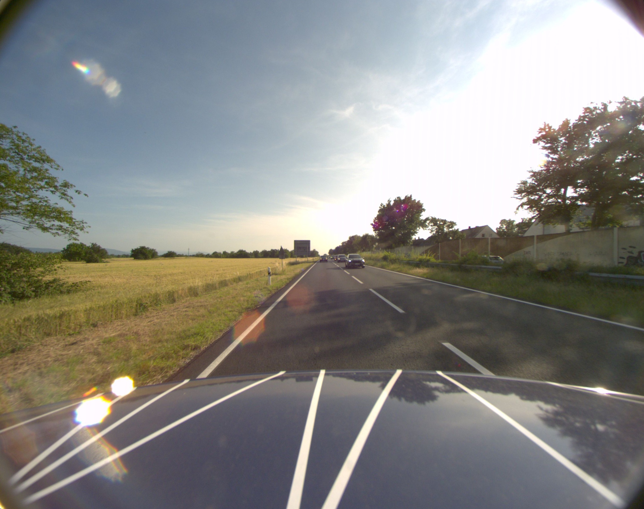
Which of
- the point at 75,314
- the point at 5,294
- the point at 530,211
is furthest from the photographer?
the point at 530,211

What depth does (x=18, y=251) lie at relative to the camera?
863 centimetres

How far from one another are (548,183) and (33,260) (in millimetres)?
36903

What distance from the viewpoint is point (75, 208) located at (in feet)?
36.9

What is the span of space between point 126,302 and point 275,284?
21.9 ft

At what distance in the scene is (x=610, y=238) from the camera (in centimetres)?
1652

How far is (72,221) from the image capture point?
31.7 ft

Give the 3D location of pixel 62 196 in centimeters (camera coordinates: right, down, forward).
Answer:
(-1254, -290, 1088)

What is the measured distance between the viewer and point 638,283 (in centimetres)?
629

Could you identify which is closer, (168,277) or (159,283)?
(159,283)

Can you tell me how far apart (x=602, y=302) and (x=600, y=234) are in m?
18.0

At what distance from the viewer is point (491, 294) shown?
331 inches

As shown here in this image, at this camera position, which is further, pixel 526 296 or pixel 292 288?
pixel 292 288

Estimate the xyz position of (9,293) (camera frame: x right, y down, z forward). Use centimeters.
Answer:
(-1203, 138, 867)

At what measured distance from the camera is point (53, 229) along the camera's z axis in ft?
30.2

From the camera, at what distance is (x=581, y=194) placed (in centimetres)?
2057

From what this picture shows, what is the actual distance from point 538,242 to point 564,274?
18.7 m

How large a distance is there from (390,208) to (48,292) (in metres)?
67.6

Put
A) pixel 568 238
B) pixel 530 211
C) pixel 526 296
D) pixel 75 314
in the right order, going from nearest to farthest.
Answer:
1. pixel 75 314
2. pixel 526 296
3. pixel 568 238
4. pixel 530 211

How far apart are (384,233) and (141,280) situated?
6189cm

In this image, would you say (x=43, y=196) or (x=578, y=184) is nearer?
(x=43, y=196)

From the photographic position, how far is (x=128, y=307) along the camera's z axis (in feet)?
25.4

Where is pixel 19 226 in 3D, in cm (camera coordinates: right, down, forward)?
(-1194, -120, 888)
